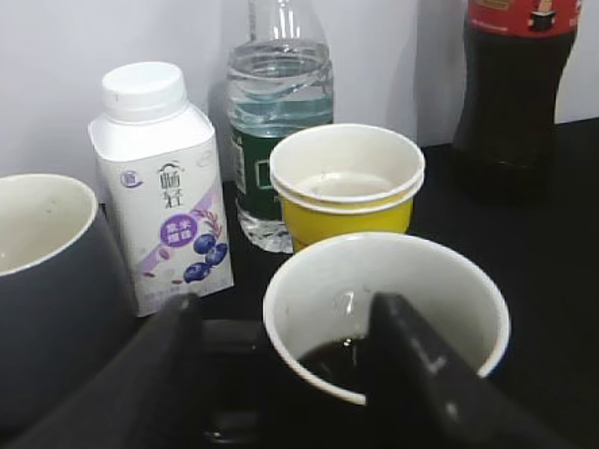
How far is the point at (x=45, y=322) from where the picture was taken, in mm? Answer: Around 265 millimeters
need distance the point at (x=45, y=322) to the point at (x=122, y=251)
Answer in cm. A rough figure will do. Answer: Around 7 centimeters
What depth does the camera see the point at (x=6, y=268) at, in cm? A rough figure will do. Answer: Around 32 centimeters
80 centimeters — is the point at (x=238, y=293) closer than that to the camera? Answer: Yes
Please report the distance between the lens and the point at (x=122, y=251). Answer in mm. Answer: Around 335 millimeters
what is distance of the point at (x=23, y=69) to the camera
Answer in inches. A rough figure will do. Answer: Around 15 inches
